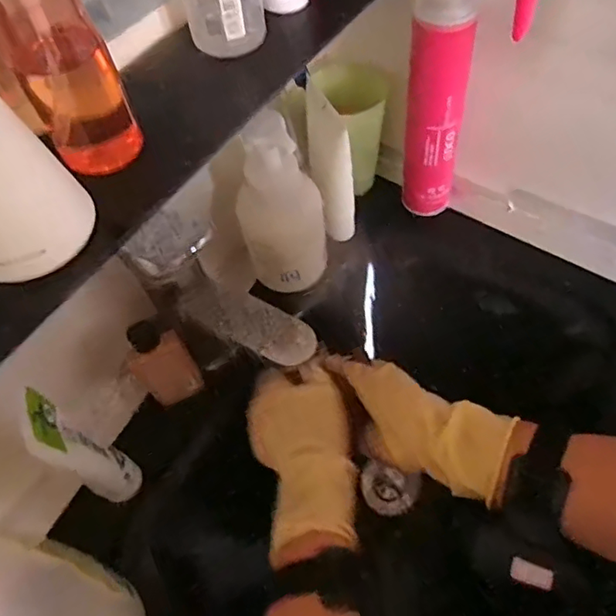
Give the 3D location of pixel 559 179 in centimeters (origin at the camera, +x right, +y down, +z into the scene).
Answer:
(24.5, -12.4, 50.6)

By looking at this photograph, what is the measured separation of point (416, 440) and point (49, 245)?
0.891 ft

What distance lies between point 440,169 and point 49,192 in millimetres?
378

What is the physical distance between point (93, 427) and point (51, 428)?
12.5 cm

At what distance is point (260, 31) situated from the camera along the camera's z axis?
356 millimetres

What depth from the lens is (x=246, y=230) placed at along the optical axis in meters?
0.487

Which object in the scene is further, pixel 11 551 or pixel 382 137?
pixel 382 137

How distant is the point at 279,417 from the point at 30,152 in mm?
257

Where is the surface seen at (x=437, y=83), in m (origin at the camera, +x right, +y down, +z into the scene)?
(0.109, -0.188, 0.437)

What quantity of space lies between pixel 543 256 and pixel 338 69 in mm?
284

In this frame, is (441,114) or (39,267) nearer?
(39,267)

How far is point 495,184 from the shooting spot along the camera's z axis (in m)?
0.554

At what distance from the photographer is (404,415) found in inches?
16.01

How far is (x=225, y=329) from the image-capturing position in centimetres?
40.9

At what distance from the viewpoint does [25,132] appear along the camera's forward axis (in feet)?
0.807

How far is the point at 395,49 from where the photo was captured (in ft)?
1.574

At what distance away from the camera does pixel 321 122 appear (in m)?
0.466

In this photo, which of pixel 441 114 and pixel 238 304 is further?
pixel 238 304

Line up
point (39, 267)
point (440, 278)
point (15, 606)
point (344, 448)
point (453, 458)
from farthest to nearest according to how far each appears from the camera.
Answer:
point (440, 278) > point (344, 448) > point (453, 458) > point (15, 606) > point (39, 267)

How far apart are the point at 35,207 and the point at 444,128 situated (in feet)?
1.160

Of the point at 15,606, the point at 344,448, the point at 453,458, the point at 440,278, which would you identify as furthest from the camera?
the point at 440,278

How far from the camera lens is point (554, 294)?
1.761 feet

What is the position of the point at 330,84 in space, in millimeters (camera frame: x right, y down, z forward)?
(24, -235, 552)
